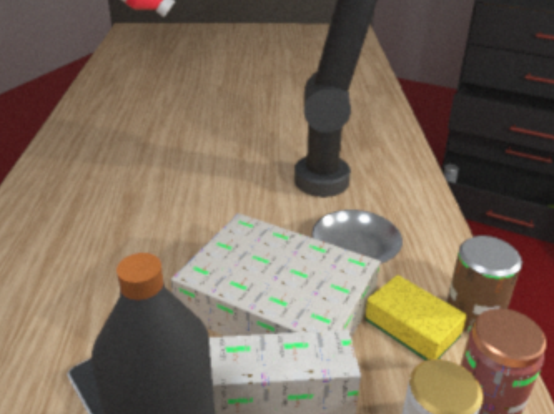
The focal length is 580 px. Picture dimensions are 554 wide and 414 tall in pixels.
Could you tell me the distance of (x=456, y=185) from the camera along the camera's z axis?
223.9 cm

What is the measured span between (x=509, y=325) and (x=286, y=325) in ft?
0.80

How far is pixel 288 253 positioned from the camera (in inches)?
31.08

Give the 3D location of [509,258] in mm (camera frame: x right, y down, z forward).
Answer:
(285, 63, 716)

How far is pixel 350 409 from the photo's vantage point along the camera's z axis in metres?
0.61

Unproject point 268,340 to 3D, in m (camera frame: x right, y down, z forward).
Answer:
(-0.009, 0.141, 0.618)

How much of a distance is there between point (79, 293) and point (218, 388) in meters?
0.33

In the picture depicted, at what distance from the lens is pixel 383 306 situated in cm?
74.3

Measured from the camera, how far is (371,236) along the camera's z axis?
0.92 meters

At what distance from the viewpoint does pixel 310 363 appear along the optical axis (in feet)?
1.95

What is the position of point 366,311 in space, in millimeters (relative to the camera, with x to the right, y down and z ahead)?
(118, 137, 767)

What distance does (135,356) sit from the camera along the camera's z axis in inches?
15.72

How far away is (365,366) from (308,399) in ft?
0.46

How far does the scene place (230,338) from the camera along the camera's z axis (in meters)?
0.62

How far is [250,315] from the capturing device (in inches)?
27.68
